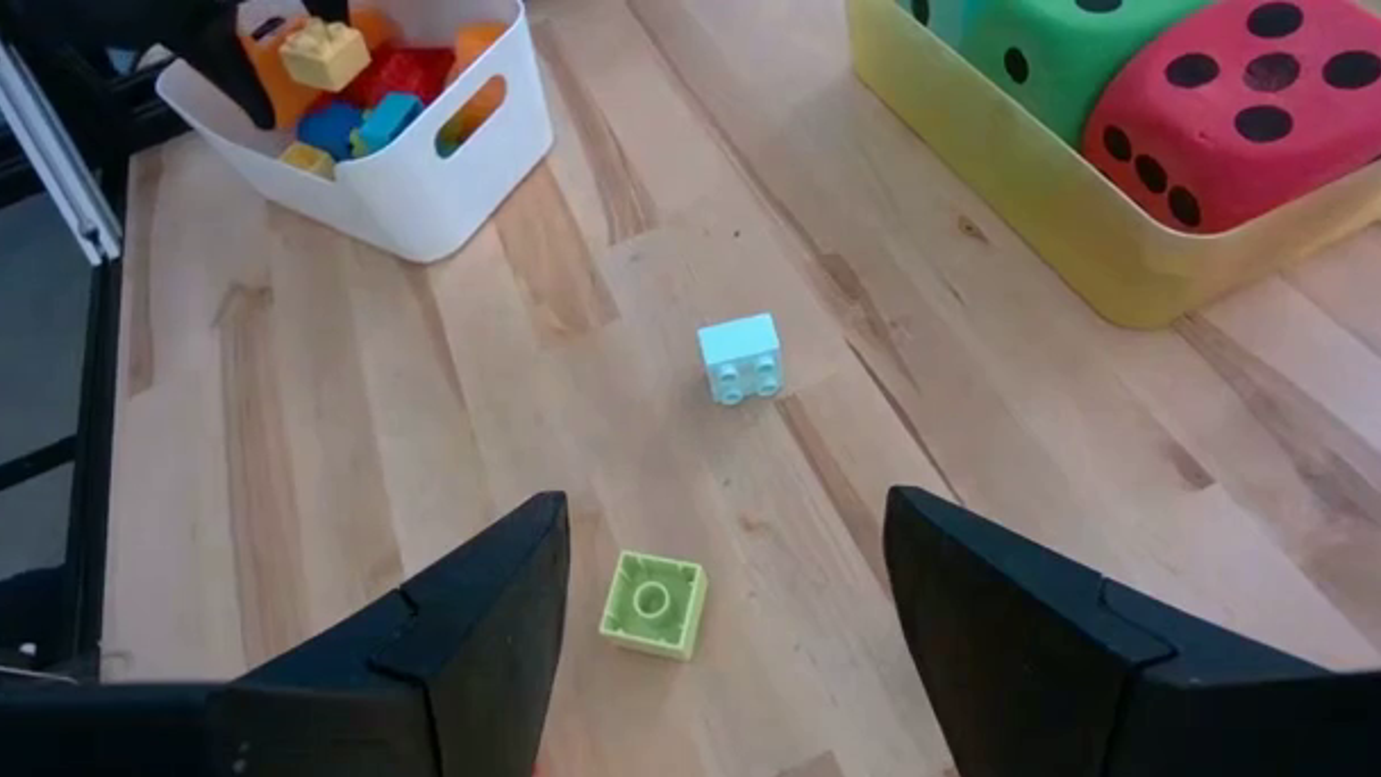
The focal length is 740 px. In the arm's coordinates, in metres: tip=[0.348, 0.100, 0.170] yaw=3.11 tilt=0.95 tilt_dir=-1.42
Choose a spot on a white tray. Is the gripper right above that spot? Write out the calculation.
White tray: pixel (416, 194)
Going straight down, the gripper lands at: (830, 727)
Offset right in the image ≈ -0.175 m
Offset up in the image ≈ 0.247 m
Image right, in the arm's axes = (cos(yaw), sin(yaw)) = (cos(3.11), sin(3.11)) = (-1.000, 0.032)
Image up, in the arm's axes = (-sin(yaw), cos(yaw)) = (-0.032, -1.000)
Move = offset right * image right + offset up * image up = -0.175 * (-1.000, 0.032) + 0.247 * (-0.032, -1.000) = (0.167, -0.253) m
Target = tip + move = (0.348, 0.100) + (0.167, -0.253) = (0.515, -0.153) m
Length of the move = sqrt(0.167^2 + (-0.253)^2) = 0.303 m
Lined up (within 0.02 m)? 0.303 >= 0.02, so no
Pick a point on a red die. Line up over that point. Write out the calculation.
Red die: pixel (1257, 126)
Going straight down, the gripper lands at: (830, 727)
Offset right in the image ≈ 0.172 m
Offset up in the image ≈ 0.176 m
Image right, in the arm's axes = (cos(yaw), sin(yaw)) = (cos(3.11), sin(3.11)) = (-1.000, 0.032)
Image up, in the arm's axes = (-sin(yaw), cos(yaw)) = (-0.032, -1.000)
Move = offset right * image right + offset up * image up = 0.172 * (-1.000, 0.032) + 0.176 * (-0.032, -1.000) = (-0.178, -0.170) m
Target = tip + move = (0.348, 0.100) + (-0.178, -0.170) = (0.170, -0.070) m
Length of the move = sqrt((-0.178)^2 + (-0.170)^2) = 0.246 m
Lined up before moving (within 0.02 m)? 0.246 >= 0.02, so no
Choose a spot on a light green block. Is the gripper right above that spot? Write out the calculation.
Light green block: pixel (653, 605)
Going straight down, the gripper lands at: (830, 727)
Offset right in the image ≈ -0.058 m
Offset up in the image ≈ 0.040 m
Image right, in the arm's axes = (cos(yaw), sin(yaw)) = (cos(3.11), sin(3.11)) = (-1.000, 0.032)
Image up, in the arm's axes = (-sin(yaw), cos(yaw)) = (-0.032, -1.000)
Move = offset right * image right + offset up * image up = -0.058 * (-1.000, 0.032) + 0.040 * (-0.032, -1.000) = (0.057, -0.042) m
Target = tip + move = (0.348, 0.100) + (0.057, -0.042) = (0.405, 0.058) m
Length of the move = sqrt(0.057^2 + (-0.042)^2) = 0.071 m
Lined up (within 0.02 m)? 0.071 >= 0.02, so no
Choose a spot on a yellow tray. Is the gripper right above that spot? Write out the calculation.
Yellow tray: pixel (1018, 205)
Going straight down, the gripper lands at: (830, 727)
Offset right in the image ≈ 0.110 m
Offset up in the image ≈ 0.216 m
Image right, in the arm's axes = (cos(yaw), sin(yaw)) = (cos(3.11), sin(3.11)) = (-1.000, 0.032)
Image up, in the arm's axes = (-sin(yaw), cos(yaw)) = (-0.032, -1.000)
Move = offset right * image right + offset up * image up = 0.110 * (-1.000, 0.032) + 0.216 * (-0.032, -1.000) = (-0.117, -0.212) m
Target = tip + move = (0.348, 0.100) + (-0.117, -0.212) = (0.231, -0.112) m
Length of the move = sqrt((-0.117)^2 + (-0.212)^2) = 0.242 m
Lined up (within 0.02 m)? 0.242 >= 0.02, so no
